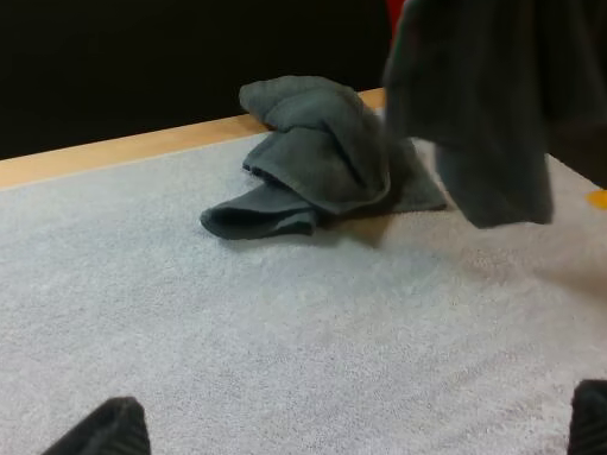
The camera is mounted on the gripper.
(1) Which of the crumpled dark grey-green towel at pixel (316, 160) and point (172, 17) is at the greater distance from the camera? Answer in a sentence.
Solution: Depth comparison of the crumpled dark grey-green towel at pixel (316, 160) and point (172, 17): the farther is point (172, 17).
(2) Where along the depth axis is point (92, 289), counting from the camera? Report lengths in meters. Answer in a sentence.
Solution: Measured from the camera, point (92, 289) is 0.620m away.
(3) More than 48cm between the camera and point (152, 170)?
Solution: Yes
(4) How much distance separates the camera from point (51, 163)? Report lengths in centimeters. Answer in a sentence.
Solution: Along the camera's viewing axis, point (51, 163) is 78.3cm out.
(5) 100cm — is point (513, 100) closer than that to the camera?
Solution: Yes
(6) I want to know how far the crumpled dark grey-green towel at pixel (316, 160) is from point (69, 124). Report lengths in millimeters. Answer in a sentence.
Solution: Between the crumpled dark grey-green towel at pixel (316, 160) and point (69, 124), the distance is 634mm.
